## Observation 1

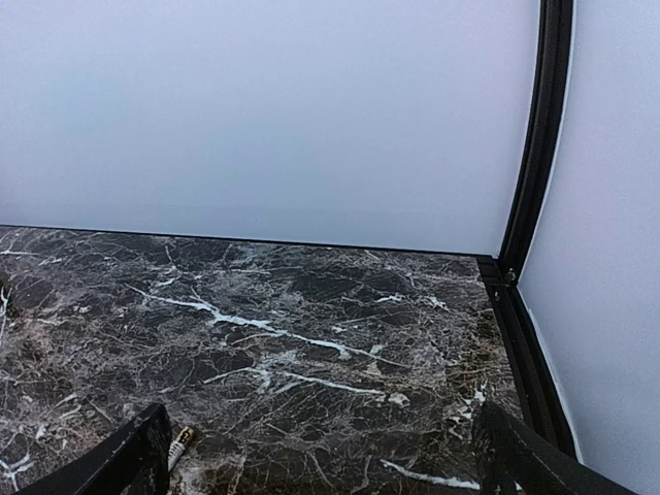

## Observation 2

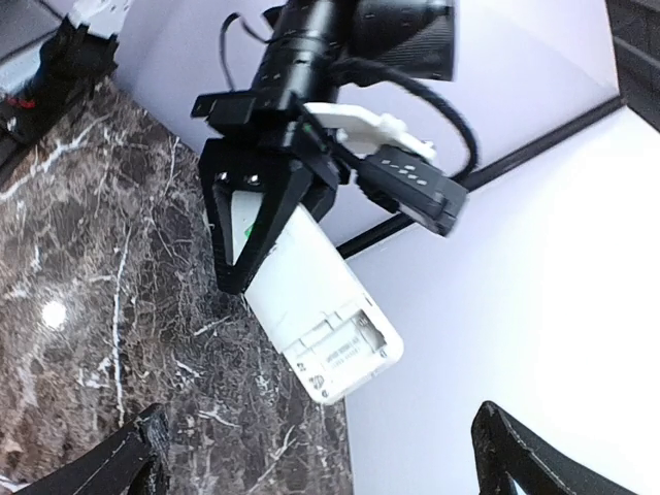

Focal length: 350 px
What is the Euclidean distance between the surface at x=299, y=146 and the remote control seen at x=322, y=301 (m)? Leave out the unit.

0.076

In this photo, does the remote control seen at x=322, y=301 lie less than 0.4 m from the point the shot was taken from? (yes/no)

yes

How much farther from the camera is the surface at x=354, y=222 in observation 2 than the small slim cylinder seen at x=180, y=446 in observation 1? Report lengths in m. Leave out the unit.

0.704

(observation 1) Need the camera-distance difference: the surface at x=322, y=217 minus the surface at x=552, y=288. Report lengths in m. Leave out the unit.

0.124

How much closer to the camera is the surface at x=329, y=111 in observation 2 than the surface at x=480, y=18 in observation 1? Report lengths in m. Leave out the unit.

0.140

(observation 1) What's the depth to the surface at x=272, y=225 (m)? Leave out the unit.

0.487

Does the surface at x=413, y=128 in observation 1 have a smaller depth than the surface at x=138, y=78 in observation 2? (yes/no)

yes

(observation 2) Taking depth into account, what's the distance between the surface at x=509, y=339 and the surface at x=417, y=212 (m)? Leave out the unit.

0.565

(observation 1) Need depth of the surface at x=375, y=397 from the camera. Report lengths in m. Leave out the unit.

0.259

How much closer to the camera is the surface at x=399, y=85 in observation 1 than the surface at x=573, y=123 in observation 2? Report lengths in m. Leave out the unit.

0.325

